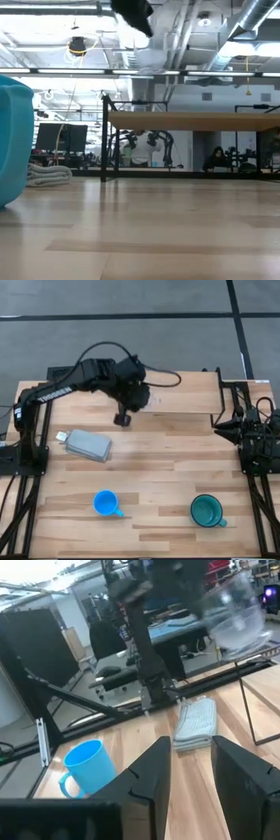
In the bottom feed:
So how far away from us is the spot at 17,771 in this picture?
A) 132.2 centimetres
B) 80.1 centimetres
B) 80.1 centimetres
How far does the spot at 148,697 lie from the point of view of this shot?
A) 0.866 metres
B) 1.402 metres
A) 0.866 metres
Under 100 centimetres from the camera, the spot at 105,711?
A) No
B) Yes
B) Yes
